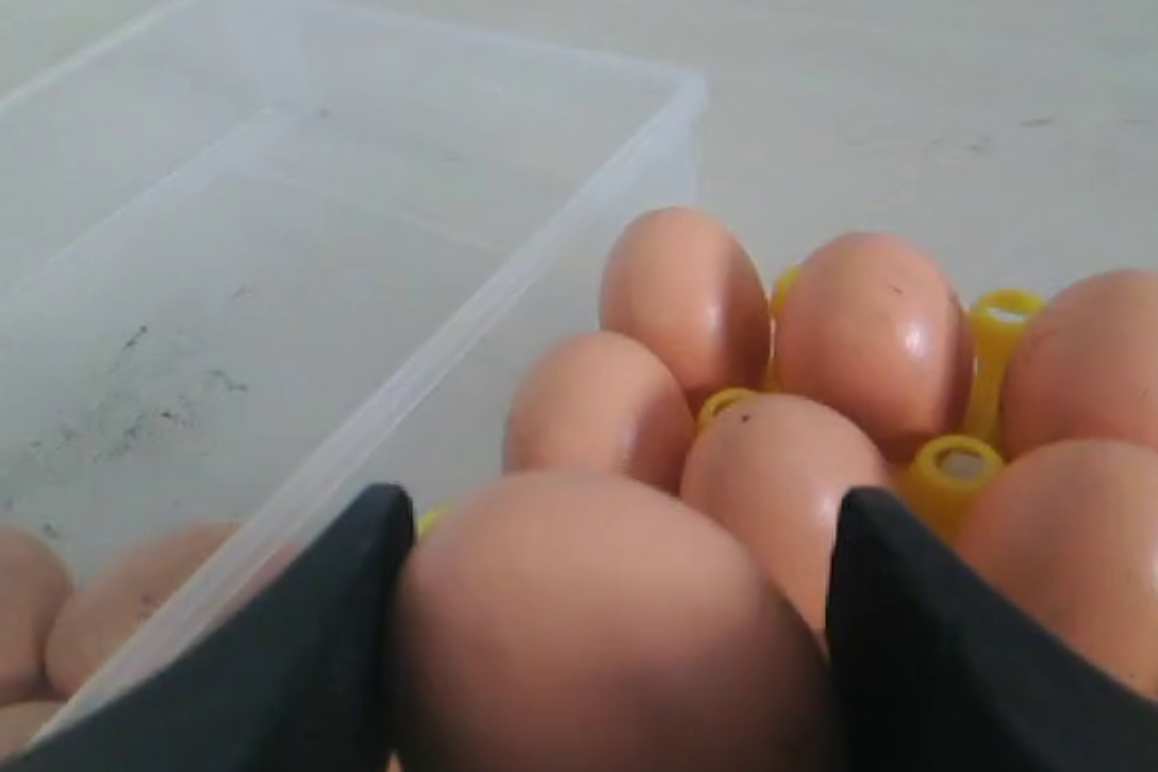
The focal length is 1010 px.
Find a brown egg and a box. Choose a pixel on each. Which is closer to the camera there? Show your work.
Brown egg: at (602, 666), depth ≈ 8.4 cm
Box: at (292, 224), depth ≈ 39.0 cm
Compare the depths: 8.4 < 39.0
Closer: brown egg
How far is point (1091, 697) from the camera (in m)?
0.076
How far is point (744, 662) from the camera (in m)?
0.087
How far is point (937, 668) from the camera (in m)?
0.086
